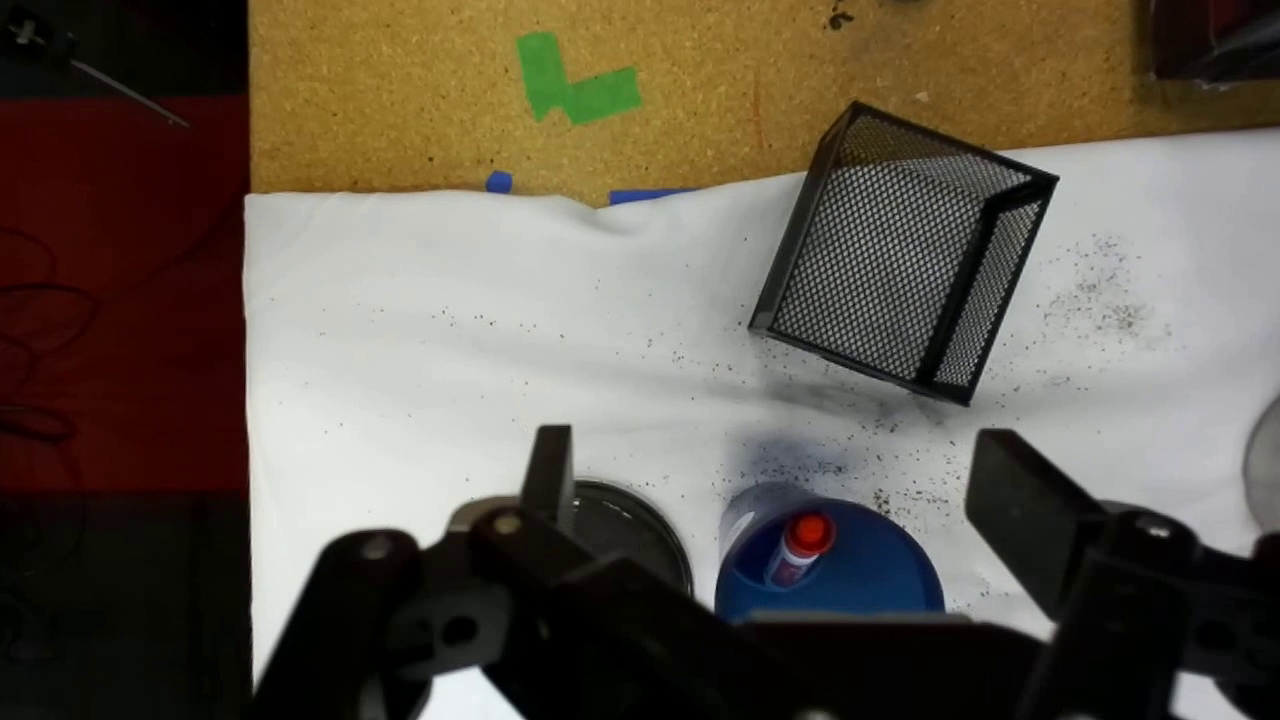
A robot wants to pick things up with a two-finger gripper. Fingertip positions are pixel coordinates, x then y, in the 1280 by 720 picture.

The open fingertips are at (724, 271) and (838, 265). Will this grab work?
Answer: Yes

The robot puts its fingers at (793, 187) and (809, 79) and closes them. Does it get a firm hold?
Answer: No

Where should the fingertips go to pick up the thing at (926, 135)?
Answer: [[777, 209], [828, 227]]

